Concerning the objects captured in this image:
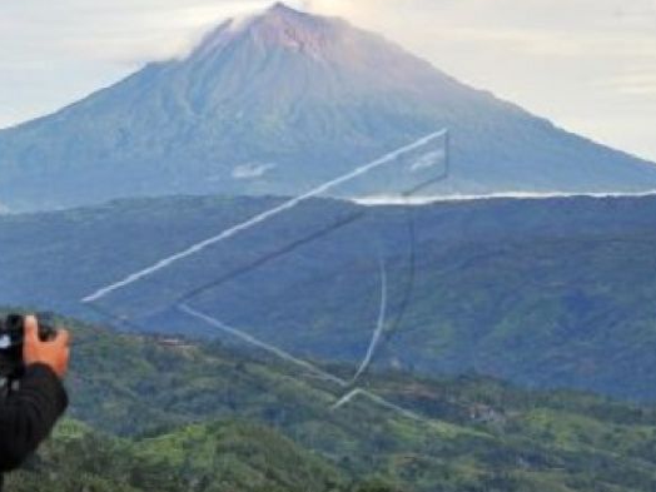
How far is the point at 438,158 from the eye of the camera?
34.6m

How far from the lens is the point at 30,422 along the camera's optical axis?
224 inches

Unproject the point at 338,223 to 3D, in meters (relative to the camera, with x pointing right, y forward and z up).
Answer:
(0.13, 25.73, 0.27)

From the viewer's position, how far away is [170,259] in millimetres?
17550

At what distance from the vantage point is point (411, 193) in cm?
2782

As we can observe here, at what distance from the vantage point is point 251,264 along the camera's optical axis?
73.5ft

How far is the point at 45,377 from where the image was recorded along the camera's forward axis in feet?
19.1

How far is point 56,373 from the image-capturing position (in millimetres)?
5898

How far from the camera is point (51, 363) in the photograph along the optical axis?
5872 mm

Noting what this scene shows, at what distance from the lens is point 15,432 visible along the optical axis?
222 inches
